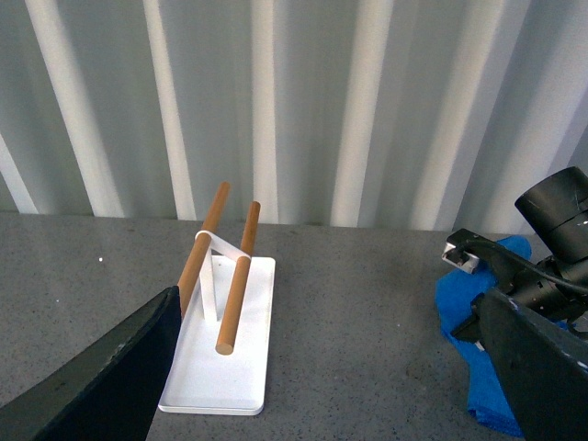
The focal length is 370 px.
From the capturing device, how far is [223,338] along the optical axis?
0.994 feet

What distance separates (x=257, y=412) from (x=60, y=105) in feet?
1.740

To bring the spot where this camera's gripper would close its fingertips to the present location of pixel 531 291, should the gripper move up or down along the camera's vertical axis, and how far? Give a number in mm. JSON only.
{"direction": "down", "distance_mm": 37}

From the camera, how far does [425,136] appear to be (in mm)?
615

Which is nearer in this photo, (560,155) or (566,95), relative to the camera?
(566,95)

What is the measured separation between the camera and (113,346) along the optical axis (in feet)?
0.242

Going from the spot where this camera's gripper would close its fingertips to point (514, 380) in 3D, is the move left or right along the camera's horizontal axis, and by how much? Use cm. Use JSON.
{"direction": "right", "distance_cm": 4.4}

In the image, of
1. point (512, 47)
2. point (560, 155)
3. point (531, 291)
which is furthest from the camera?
point (560, 155)

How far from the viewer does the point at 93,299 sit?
1.627 ft

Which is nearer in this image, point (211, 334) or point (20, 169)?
point (211, 334)

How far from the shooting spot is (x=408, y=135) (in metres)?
0.614

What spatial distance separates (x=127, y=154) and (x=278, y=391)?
1.557ft

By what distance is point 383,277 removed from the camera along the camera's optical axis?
22.18 inches

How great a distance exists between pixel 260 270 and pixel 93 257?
26.5 centimetres

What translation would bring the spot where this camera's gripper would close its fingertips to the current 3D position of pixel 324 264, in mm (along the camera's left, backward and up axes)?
(-41, -486, -40)

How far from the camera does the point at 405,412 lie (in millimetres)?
376

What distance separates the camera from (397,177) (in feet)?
2.151

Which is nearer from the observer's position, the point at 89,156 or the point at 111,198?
the point at 89,156

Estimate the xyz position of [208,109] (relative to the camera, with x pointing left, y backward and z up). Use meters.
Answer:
(0.137, -0.585, 0.186)

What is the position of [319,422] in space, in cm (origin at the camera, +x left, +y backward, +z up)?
(-2.5, -36.2, -19.5)

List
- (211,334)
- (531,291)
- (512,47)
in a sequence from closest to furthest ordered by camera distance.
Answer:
(531,291) < (211,334) < (512,47)

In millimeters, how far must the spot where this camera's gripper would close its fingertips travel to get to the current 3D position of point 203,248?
289

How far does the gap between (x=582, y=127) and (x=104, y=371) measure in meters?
0.722

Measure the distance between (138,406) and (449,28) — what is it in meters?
0.603

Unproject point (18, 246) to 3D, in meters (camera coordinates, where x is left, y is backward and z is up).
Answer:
(0.449, -0.593, -0.034)

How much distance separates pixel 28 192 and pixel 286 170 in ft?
1.503

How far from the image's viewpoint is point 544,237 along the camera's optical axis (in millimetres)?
325
